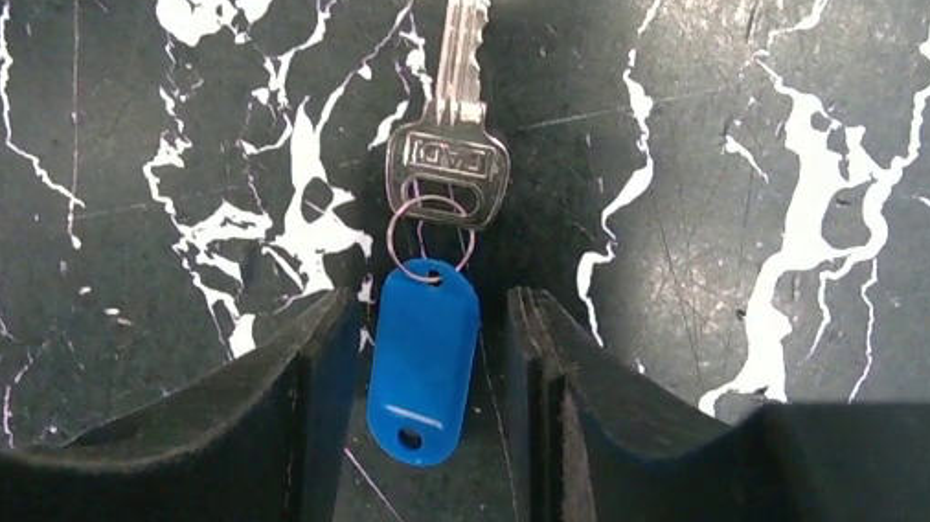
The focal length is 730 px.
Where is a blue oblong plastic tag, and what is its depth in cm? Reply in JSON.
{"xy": [429, 322], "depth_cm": 15.0}
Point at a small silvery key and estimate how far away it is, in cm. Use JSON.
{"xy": [445, 149], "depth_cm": 14.5}
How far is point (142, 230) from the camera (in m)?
0.159
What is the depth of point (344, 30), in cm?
14.1
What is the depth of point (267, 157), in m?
0.151
